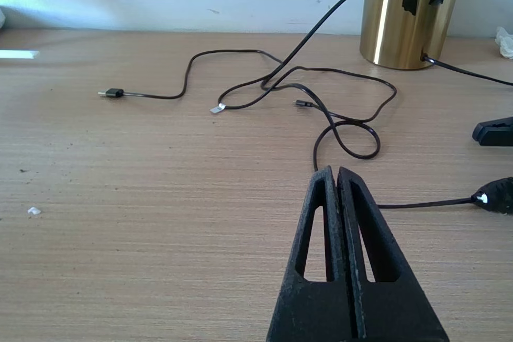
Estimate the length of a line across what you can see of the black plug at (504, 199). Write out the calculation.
Physical span ≈ 3.3 cm
Endpoints: (494, 181), (511, 213)
Apparent span = √((511 − 494)² + (213 − 181)²) = 36 px
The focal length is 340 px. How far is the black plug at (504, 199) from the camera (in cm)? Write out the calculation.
Depth = focal length × physical span / apparent span = 340 × 3.3 / 36 = 31.2 cm
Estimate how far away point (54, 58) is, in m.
0.504
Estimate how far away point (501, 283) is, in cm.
26.7
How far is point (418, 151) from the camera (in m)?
0.370
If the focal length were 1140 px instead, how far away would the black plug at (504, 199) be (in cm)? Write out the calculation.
Depth = focal length × physical span / apparent span = 1140 × 3.3 / 36 = 104.5 cm
